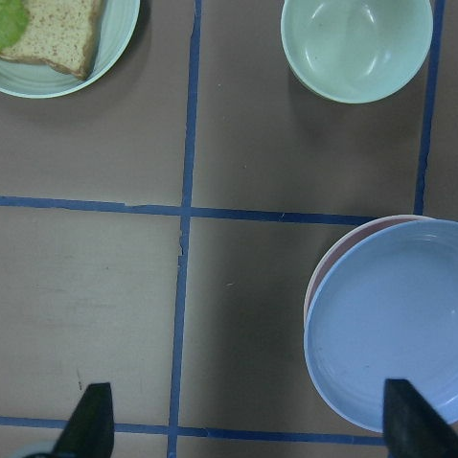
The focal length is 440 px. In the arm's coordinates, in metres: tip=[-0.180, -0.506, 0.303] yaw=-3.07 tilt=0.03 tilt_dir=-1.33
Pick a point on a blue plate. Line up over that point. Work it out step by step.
Blue plate: pixel (411, 306)
Where the gripper would land: (223, 262)
Gap right in the picture ≈ 0.194 m
Gap up in the picture ≈ -0.045 m
Picture right, in the arm's axes = (cos(yaw), sin(yaw)) = (cos(-3.07), sin(-3.07)) = (-0.997, -0.072)
Picture up, in the arm's axes = (-sin(yaw), cos(yaw)) = (0.072, -0.997)
Move = gap right · picture right + gap up · picture up = 0.194 · (-0.997, -0.072) + (-0.045) · (0.072, -0.997) = (-0.197, 0.031) m
New position = tip + move = (-0.180, -0.506) + (-0.197, 0.031) = (-0.377, -0.475) m
Distance to move = √((-0.197)² + 0.031²) = 0.199 m
Lined up before the move (within 0.02 m)? 0.199 ≥ 0.02, so no
